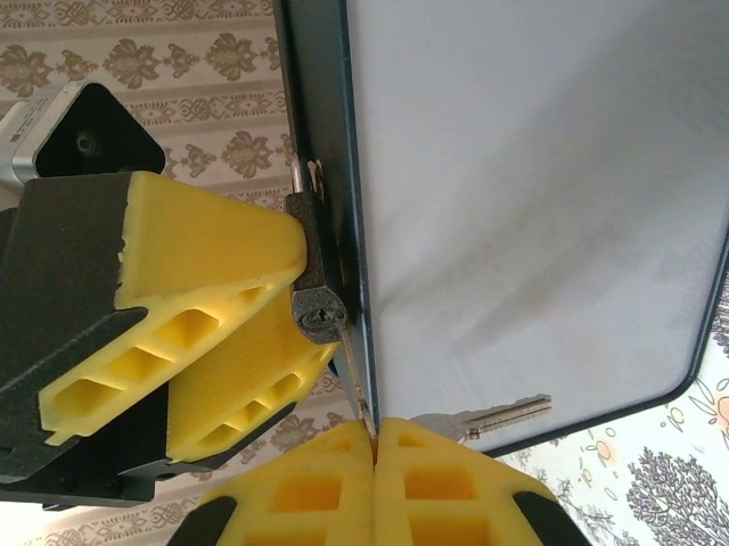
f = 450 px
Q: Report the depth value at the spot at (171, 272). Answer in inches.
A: 3.3 inches.
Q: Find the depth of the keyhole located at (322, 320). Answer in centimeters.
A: 10.9 centimeters.
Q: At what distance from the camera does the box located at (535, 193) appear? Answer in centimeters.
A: 10.6 centimeters.
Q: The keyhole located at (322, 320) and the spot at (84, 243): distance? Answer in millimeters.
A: 53 millimeters.
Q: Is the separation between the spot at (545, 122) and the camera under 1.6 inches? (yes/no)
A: No.
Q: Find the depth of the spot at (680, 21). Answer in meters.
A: 0.097 meters.
